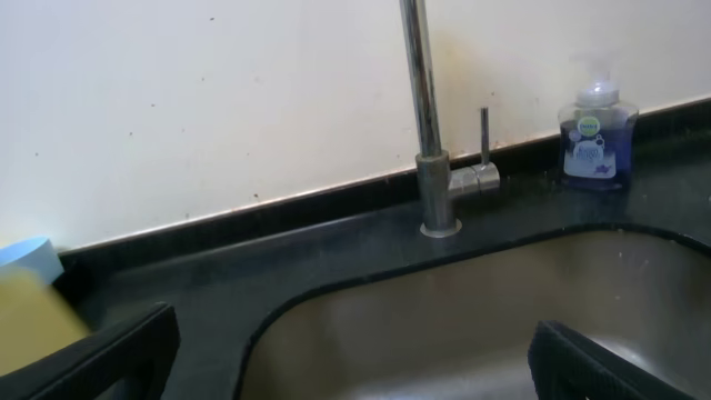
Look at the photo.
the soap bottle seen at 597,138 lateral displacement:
Right 26 centimeters.
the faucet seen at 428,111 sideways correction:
Right 7 centimeters.
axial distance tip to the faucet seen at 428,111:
28 centimeters.
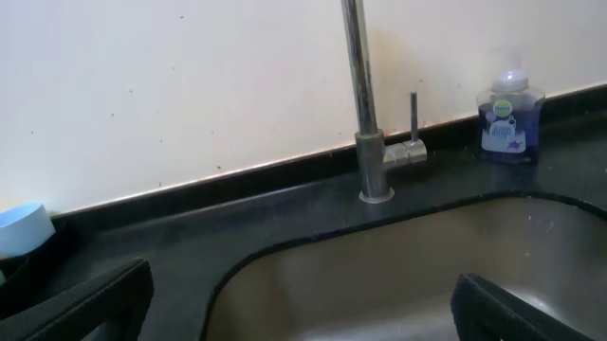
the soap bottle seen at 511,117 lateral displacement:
Right 26 centimeters.
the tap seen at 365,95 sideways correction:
Right 7 centimeters.
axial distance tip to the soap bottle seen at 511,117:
31 centimeters.
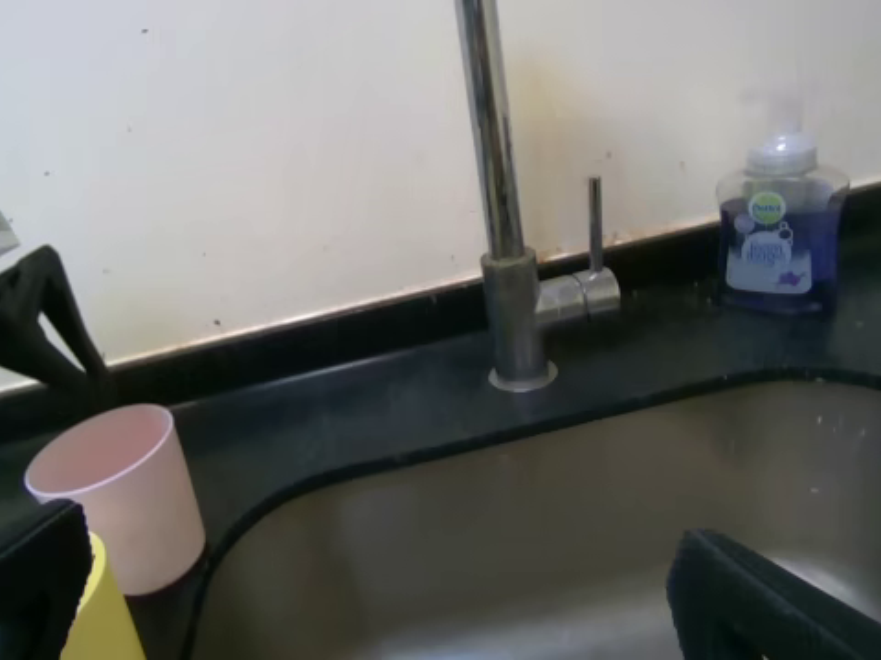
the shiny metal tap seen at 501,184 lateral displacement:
Right 7 centimeters.
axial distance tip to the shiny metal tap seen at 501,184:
28 centimeters.
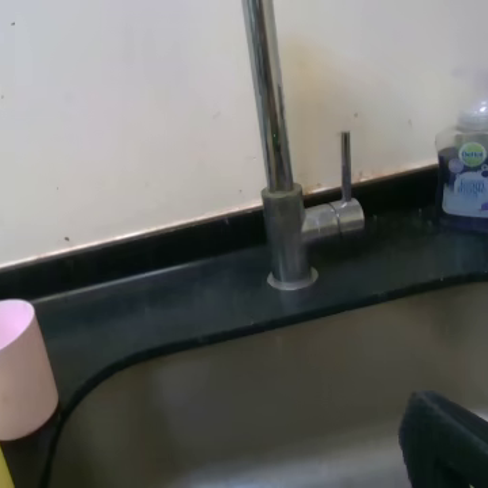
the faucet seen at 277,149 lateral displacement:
Right 7 centimeters.
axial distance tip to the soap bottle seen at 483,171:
31 centimeters.
